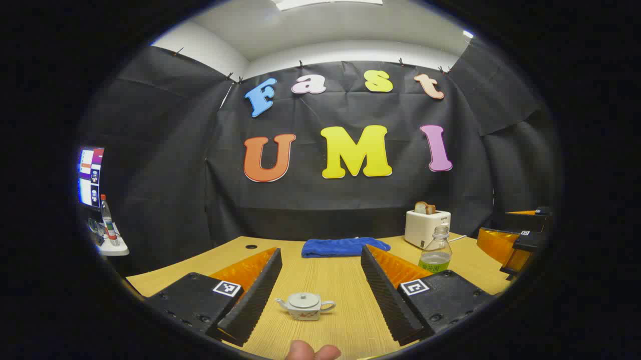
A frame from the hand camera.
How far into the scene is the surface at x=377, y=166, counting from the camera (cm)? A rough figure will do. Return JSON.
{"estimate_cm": 71}
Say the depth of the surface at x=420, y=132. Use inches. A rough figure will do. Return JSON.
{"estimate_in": 27}
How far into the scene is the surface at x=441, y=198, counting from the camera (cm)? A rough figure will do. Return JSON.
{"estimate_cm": 65}
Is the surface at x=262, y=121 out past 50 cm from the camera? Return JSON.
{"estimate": true}
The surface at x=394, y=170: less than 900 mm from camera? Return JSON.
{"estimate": true}
